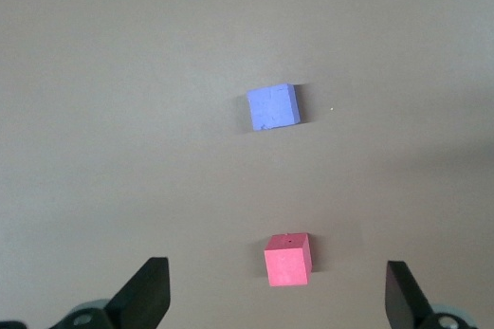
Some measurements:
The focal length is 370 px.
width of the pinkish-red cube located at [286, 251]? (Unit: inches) 2.7 in
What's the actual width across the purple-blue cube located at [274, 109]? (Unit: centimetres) 6.9 cm
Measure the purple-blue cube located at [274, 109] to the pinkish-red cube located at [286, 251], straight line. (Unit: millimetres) 214 mm
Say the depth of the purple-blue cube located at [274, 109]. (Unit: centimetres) 52.6 cm
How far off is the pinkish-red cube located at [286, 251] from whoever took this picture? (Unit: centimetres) 55.4 cm
